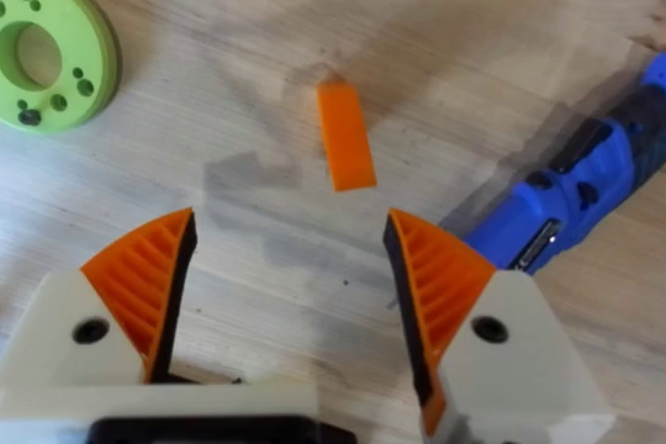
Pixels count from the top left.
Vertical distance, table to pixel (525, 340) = 8.3 in
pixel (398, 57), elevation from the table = 0.0 in
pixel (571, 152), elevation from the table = 1.1 in
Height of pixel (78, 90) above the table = 0.8 in
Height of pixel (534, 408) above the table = 8.9 in
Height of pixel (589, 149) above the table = 1.3 in
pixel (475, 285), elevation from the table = 7.6 in
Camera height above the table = 11.4 in
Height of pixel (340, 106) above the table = 2.3 in
